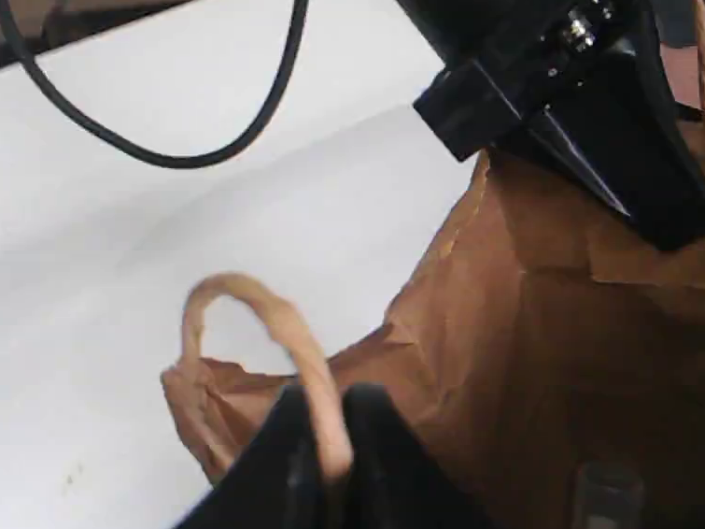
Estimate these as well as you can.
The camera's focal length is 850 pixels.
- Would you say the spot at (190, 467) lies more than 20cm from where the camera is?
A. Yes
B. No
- A
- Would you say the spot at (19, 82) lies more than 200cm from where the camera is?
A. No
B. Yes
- A
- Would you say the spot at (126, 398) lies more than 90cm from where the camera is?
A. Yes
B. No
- B
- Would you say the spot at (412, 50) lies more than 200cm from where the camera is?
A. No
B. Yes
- A
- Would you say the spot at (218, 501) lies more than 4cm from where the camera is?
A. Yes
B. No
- A
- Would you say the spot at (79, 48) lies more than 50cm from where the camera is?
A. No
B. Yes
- B
